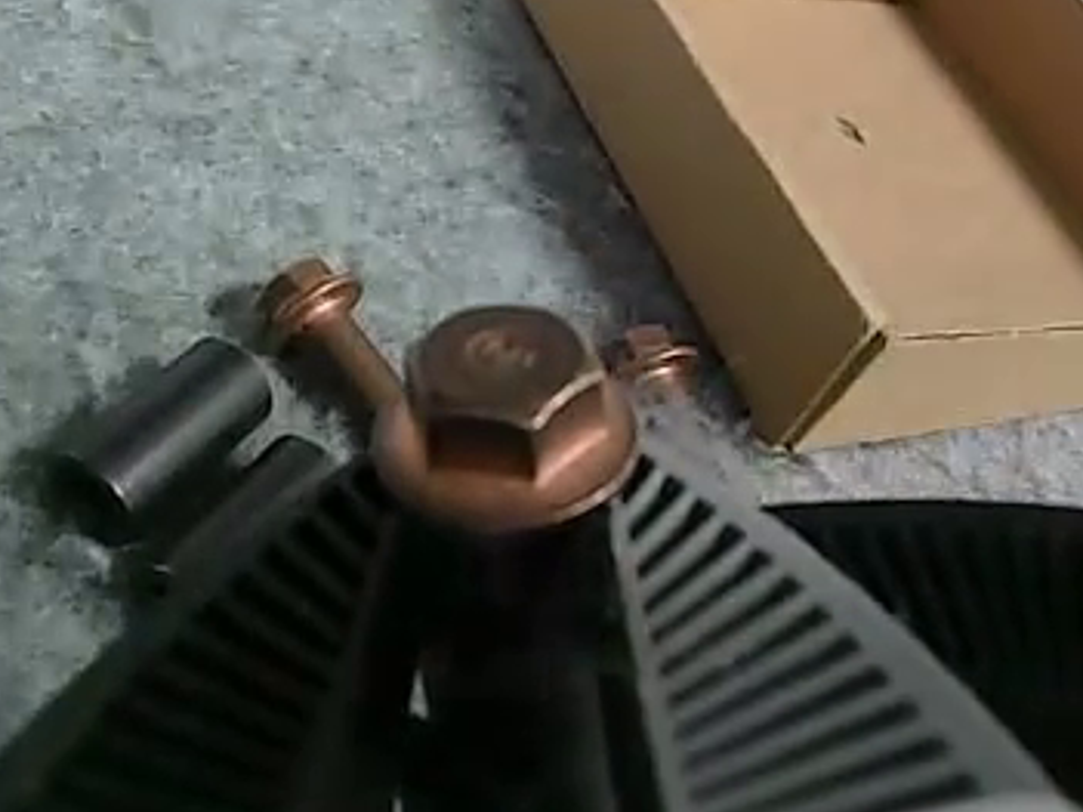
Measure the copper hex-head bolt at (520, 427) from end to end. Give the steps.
Physical size ≈ 1.8 cm
Endpoints: (408, 374), (625, 477)
Apparent size = √((625 − 408)² + (477 − 374)²) = 240 px
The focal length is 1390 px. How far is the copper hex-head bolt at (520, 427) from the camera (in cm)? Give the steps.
Distance = focal length × physical size / apparent size = 1390 × 1.8 / 240 = 10.4 cm
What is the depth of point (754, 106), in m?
0.338
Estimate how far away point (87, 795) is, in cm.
8.4
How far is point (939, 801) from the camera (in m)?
0.077
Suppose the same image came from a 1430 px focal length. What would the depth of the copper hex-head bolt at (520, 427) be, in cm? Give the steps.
Distance = focal length × physical size / apparent size = 1430 × 1.8 / 240 = 10.7 cm
